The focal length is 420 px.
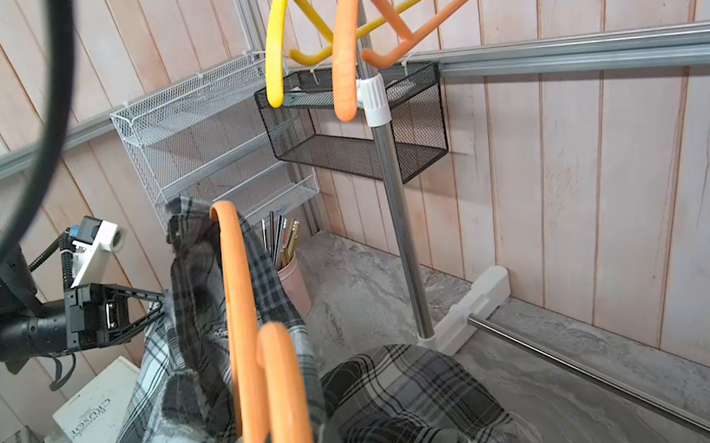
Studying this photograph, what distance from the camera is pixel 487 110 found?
0.651 metres

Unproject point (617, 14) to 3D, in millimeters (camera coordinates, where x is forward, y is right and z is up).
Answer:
(487, 277, 208)

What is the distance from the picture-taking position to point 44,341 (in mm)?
435

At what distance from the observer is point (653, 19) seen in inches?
18.35

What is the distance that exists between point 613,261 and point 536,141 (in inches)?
7.13

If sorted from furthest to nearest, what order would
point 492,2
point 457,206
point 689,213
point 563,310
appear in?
point 457,206, point 563,310, point 492,2, point 689,213

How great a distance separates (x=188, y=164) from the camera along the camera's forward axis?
0.805 m

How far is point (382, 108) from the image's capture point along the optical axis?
48.0cm

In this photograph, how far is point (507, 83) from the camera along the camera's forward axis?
61.0 cm

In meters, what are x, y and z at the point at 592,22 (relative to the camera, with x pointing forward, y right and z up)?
(0.505, 0.262, 0.209)

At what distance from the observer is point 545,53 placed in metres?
0.518

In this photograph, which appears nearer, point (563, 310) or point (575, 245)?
point (575, 245)

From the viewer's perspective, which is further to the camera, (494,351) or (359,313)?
(359,313)

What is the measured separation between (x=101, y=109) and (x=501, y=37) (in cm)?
69.2

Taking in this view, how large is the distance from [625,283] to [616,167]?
15.7 centimetres

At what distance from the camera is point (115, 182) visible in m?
0.783

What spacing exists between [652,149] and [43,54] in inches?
35.70
